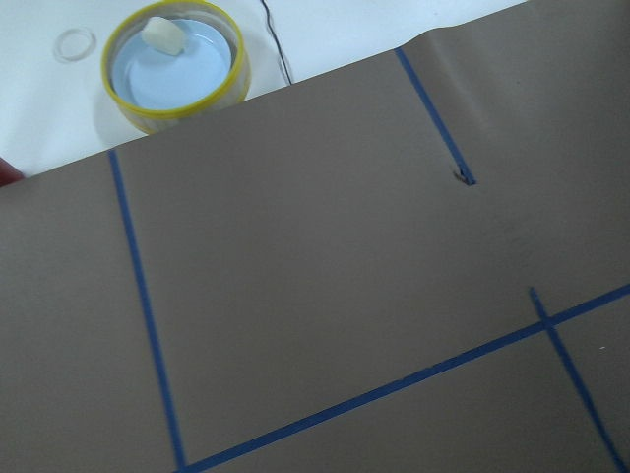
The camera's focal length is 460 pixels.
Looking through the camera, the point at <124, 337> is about 51 centimetres away.
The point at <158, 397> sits 48 centimetres from the camera.
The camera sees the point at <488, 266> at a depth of 51 centimetres.
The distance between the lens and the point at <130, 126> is 64 centimetres.
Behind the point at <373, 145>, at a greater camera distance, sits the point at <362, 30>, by 11 centimetres.
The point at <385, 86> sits 60 centimetres from the camera.
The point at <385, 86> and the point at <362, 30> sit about 14 centimetres from each other.
